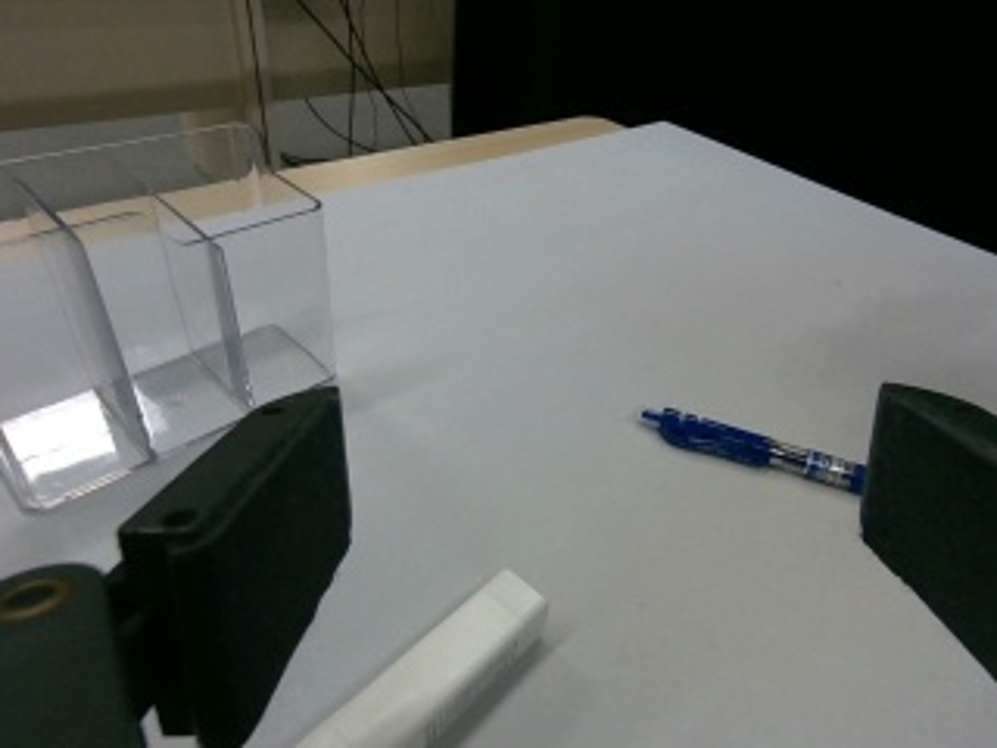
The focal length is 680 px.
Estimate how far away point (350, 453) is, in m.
0.278
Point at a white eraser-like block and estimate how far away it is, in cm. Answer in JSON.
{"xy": [415, 699], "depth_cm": 18.2}
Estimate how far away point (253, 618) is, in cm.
6.9
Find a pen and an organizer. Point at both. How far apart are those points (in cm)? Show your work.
Pen: at (699, 434), depth: about 30.1 cm
Organizer: at (110, 275), depth: about 21.6 cm
Offset in the image plane: about 21.5 cm
Depth offset = 30.1 - 21.6 = 8.5 cm
Distance = sqrt(offset in the image plane^2 + depth offset^2) = sqrt(21.5^2 + 8.5^2) = 23.1 cm
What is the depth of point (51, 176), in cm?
23.7
